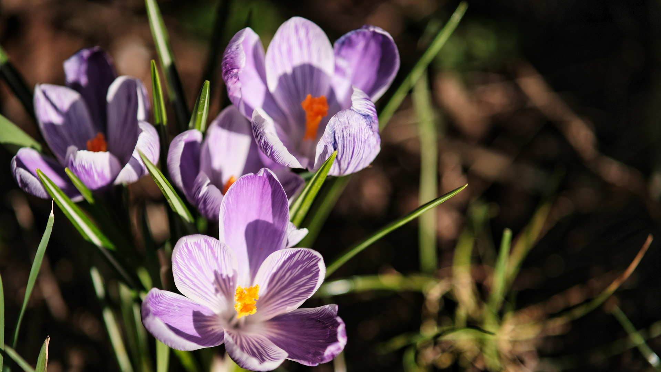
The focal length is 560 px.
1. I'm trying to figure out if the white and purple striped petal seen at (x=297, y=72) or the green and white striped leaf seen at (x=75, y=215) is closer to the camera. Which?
The green and white striped leaf is closer.
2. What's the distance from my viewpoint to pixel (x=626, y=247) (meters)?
That's 0.260 metres.
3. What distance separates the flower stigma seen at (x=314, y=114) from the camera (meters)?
Its depth is about 0.172 metres.
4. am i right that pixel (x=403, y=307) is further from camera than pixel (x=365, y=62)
yep
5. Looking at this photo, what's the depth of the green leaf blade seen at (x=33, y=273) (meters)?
I'd estimate 0.158 metres.
